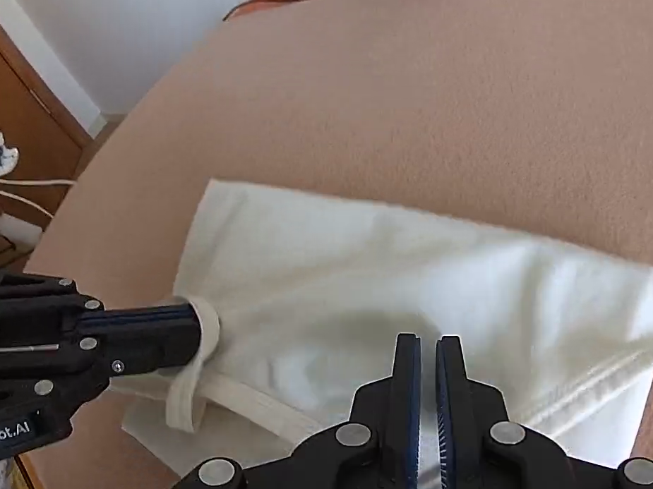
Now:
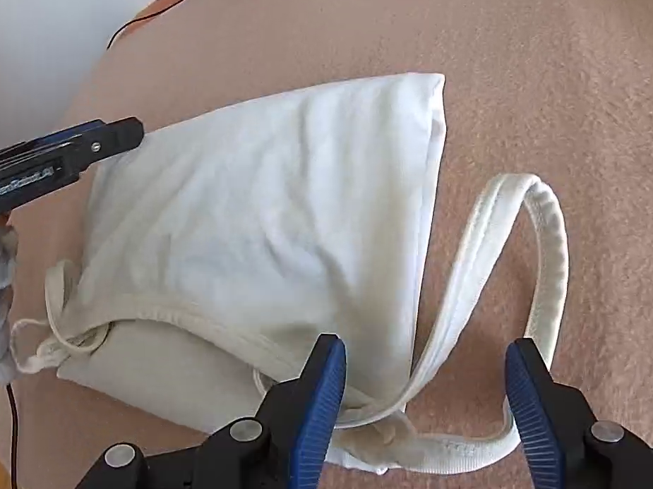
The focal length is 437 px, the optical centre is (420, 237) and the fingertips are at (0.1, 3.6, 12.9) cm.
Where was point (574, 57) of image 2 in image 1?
out of view
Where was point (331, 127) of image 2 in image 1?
[563, 309]
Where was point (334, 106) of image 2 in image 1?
[569, 281]
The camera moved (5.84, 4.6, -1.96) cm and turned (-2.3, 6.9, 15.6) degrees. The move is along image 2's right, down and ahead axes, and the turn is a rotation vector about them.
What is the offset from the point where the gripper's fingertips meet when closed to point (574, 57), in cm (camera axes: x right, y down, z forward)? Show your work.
In image 1: out of view, so can't triangulate
Depth by eye ≈ 15.6 cm
Right of the camera ≈ 6.1 cm
Down from the camera ≈ -7.2 cm
Offset = (right, down, depth) - fingertips = (6.1, -7.2, 15.6) - (0.1, 3.6, 12.9) = (6.0, -10.8, 2.7) cm
Is that point where the fingertips would close? no
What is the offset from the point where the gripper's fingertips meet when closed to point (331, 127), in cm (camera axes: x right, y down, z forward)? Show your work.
In image 1: (563, 309)
Lens distortion: small
With the camera's turn undone = (563, 309) rotated by (2.3, -6.9, -15.6) degrees = (518, 257)
Disparity in x = 518 - 331 = 187 px
Pixels from centre = 518 - 420 = 98 px
Depth = (focal length * move right - pixels from centre * move ahead) / disparity = (437 * 5.84 - 98 * (-1.96)) / 187 = (2552.08 - (-192.08)) / 187 = 2744.16 / 187 = 14.7 cm
Right of the camera ≈ -3.1 cm
Down from the camera ≈ -3.9 cm
Offset = (right, down, depth) - fingertips = (-3.1, -3.9, 14.7) - (0.1, 3.6, 12.9) = (-3.2, -7.5, 1.8) cm
Is that point where the fingertips would close? no
